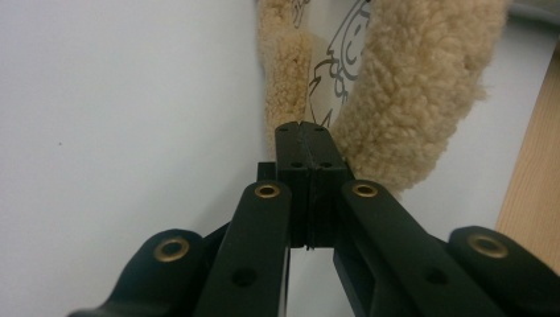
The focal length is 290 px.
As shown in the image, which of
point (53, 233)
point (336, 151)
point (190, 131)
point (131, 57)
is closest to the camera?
point (336, 151)

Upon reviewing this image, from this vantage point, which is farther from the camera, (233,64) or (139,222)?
(233,64)

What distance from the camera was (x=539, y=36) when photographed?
0.28 metres

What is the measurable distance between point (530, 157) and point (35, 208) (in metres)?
0.33

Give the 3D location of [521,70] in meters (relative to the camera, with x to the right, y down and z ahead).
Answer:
(0.209, -0.077, 0.247)

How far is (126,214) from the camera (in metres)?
0.15

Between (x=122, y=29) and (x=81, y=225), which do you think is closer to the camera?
(x=81, y=225)

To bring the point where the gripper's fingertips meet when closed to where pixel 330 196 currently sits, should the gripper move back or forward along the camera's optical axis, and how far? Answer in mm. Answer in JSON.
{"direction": "back", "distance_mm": 20}

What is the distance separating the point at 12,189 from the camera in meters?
0.15

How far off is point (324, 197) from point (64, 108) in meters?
0.18

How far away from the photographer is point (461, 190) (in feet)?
0.58

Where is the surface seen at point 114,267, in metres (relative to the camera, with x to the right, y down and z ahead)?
(-0.079, 0.052, 0.136)

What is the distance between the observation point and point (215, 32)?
23.5 centimetres

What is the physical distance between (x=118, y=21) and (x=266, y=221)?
242 millimetres

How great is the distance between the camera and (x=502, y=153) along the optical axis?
195 mm

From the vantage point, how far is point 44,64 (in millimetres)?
199

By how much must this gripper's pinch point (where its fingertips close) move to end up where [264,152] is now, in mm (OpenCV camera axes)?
(-14, 1, 71)

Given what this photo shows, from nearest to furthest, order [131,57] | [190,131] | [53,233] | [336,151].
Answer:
[336,151], [53,233], [190,131], [131,57]

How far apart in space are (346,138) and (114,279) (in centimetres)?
12.4

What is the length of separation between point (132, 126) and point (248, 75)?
8.7 cm

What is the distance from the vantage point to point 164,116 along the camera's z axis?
185 mm

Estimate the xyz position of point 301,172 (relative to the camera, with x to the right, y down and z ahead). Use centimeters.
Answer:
(0.7, 0.4, 8.7)

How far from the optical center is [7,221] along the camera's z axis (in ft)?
0.47

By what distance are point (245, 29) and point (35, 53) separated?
0.504ft

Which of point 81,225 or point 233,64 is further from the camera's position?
point 233,64

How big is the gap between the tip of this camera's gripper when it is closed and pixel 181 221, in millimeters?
80

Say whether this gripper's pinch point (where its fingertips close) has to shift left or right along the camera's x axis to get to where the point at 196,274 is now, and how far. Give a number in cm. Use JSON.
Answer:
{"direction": "left", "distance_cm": 2.1}
